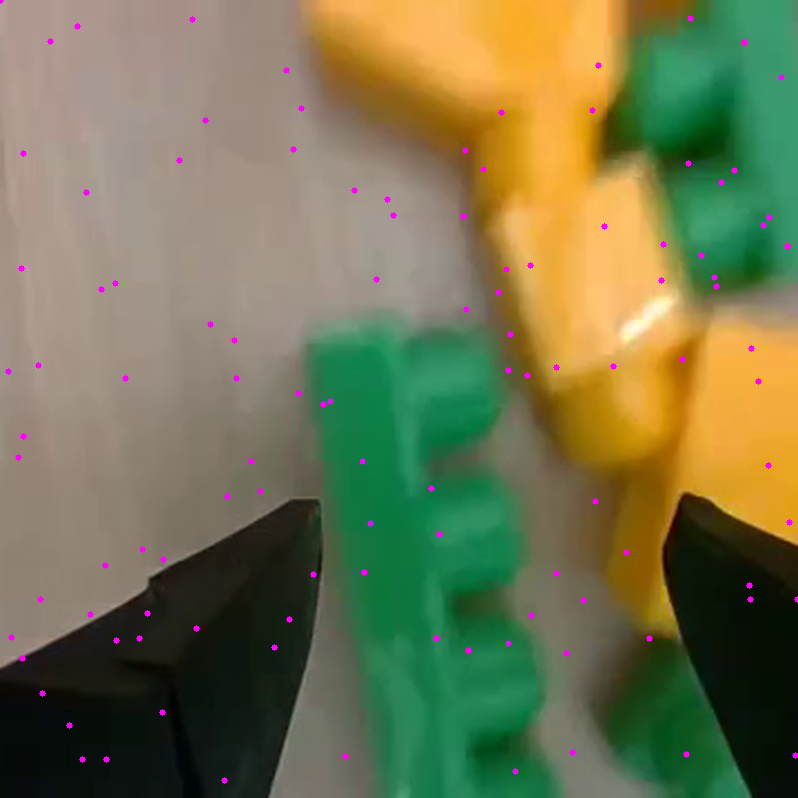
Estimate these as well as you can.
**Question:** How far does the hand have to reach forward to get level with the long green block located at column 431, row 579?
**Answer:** 0.034 meters

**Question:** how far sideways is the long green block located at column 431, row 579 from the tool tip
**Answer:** Left: 0.011 meters

